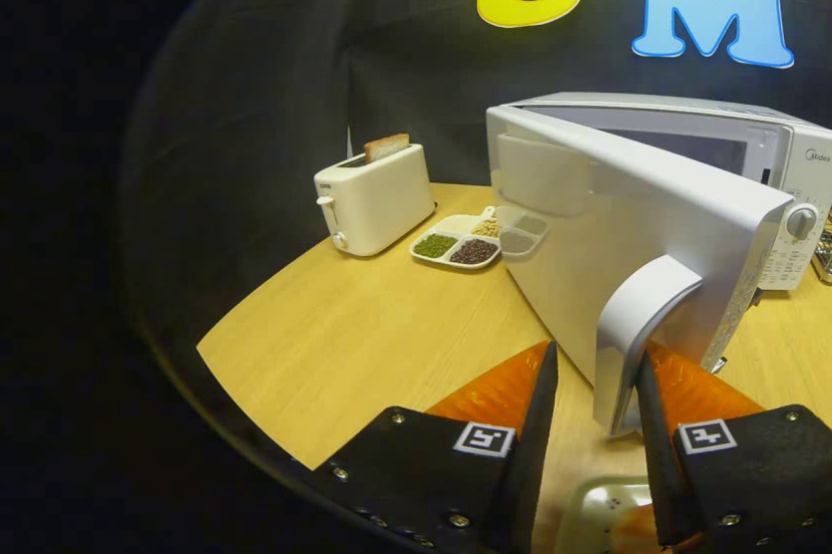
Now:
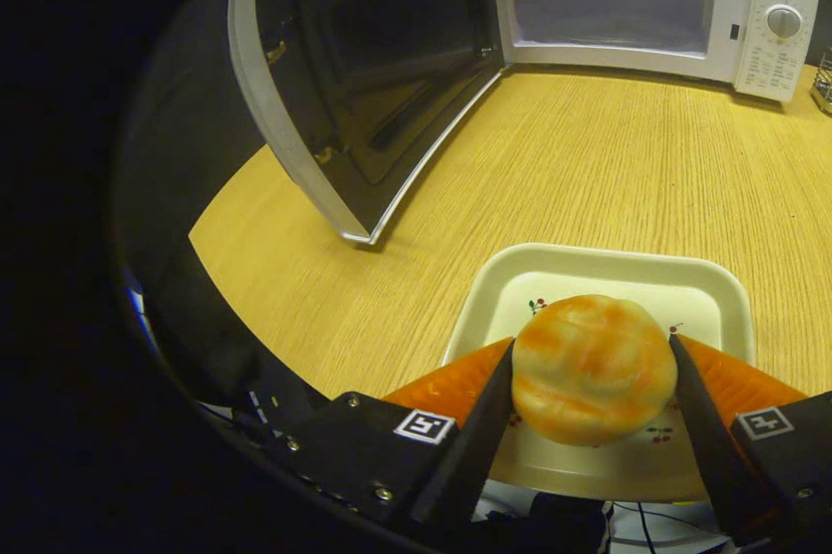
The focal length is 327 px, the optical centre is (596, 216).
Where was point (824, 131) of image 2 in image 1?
[823, 306]
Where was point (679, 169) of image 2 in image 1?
hidden
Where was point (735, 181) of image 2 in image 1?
[752, 390]
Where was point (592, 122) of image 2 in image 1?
hidden
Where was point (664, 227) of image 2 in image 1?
hidden
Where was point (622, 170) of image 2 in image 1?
hidden
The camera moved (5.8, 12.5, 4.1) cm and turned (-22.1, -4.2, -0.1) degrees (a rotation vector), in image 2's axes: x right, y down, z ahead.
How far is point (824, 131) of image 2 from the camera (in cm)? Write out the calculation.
In image 1: (823, 306)
Lens distortion: too large to triangulate
Depth ≈ 32.4 cm
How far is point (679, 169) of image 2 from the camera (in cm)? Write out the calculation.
In image 1: hidden, so can't triangulate
Depth ≈ 26.8 cm
